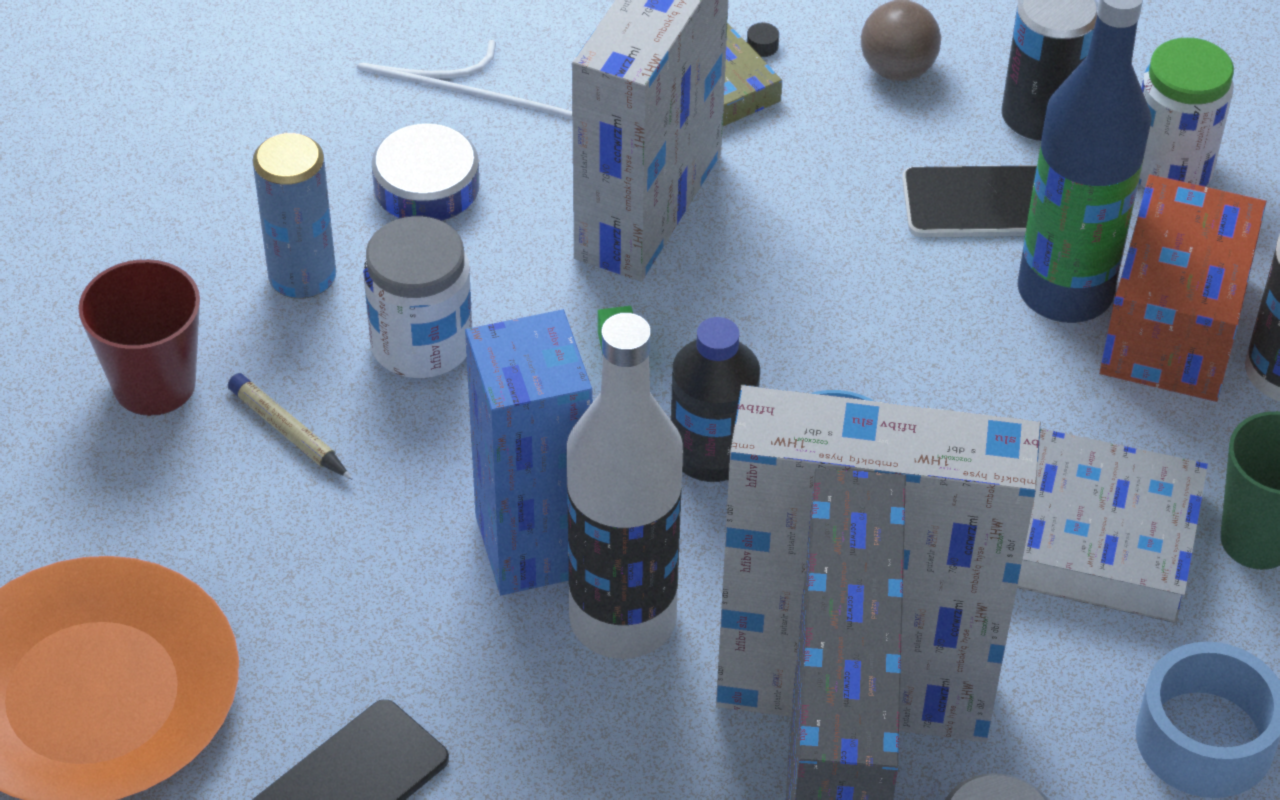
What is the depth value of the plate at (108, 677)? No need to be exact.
1.9 meters
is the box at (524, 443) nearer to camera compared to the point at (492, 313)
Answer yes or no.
Yes
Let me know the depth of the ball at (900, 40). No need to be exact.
2.2 meters
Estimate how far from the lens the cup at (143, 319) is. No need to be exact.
2.1 meters
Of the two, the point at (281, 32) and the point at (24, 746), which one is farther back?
The point at (281, 32)
